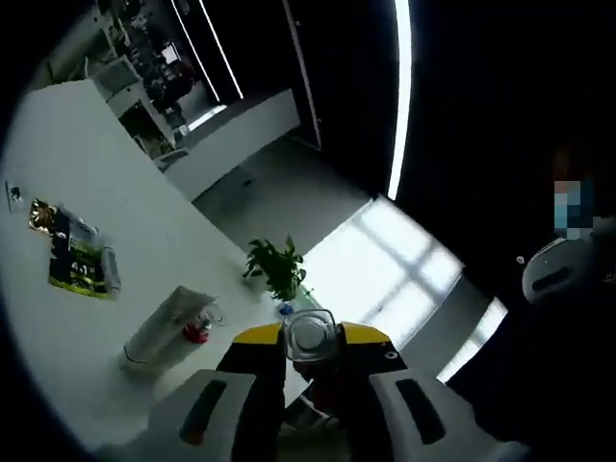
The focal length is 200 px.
**What's the distance between point (227, 383) and the potted plant near (276, 269)? In centimeters, please. Roughly is fine.**
103

**please estimate depth for the potted plant near (276, 269)
In centimeters, please. Roughly is fine.**
106

**Is the bottle near (310, 332) or is point (203, 172) the farther one from the camera?**
point (203, 172)

**Figure out the depth difference between point (341, 211) and the closer point (201, 357)
In centimeters, please. Roughly is fine.**
273

**How far from the bottle near (310, 332) is point (361, 246)? In centimeters, please. Roughly is fine.**
277

**How distant is point (341, 211) from point (203, 172)? In centimeters, please. Roughly is fine.**
220

**For point (227, 383) and point (415, 250), whose distance to the camera is larger?**
point (415, 250)

**How much distance separates the camera from point (229, 187)? In centimeters, please. Roughly is fine.**
359

